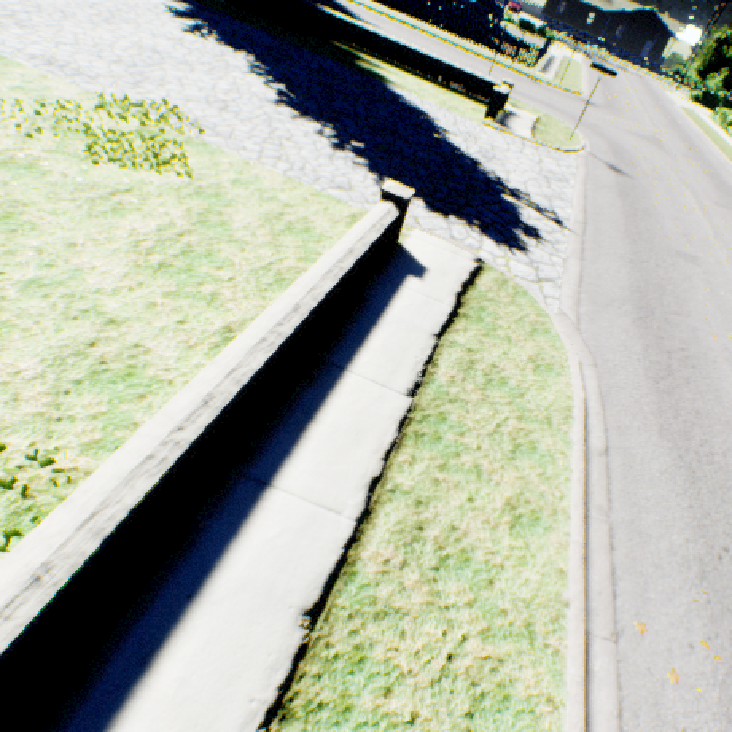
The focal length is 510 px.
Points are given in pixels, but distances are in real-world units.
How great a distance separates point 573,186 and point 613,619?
13010mm

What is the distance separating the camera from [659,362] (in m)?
7.94

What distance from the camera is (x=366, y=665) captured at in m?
3.55

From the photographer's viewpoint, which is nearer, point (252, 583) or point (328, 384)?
point (252, 583)

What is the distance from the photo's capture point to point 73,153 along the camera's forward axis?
8.19 metres

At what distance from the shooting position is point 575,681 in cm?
374

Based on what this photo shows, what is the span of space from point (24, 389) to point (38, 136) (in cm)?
540

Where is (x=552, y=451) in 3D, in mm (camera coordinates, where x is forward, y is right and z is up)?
(5617, 2165, -977)

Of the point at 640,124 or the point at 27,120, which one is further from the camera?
the point at 640,124

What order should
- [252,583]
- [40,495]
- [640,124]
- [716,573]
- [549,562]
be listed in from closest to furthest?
[252,583]
[40,495]
[549,562]
[716,573]
[640,124]

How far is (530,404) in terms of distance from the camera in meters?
6.15

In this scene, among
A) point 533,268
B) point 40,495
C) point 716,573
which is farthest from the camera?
point 533,268

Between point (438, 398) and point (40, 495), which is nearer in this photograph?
point (40, 495)

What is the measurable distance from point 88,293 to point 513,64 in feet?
105

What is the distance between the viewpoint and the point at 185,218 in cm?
760

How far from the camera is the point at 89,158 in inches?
321

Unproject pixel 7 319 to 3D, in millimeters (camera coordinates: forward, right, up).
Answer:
(5385, -3426, 451)

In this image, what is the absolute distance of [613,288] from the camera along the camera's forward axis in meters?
9.65

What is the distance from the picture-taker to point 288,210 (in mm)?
8594

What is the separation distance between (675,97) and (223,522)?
6247cm

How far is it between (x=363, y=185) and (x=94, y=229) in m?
5.12

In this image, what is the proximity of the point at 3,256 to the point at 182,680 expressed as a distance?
5011 millimetres

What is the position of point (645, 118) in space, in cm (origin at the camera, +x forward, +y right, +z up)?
(3045, 1766, 1559)
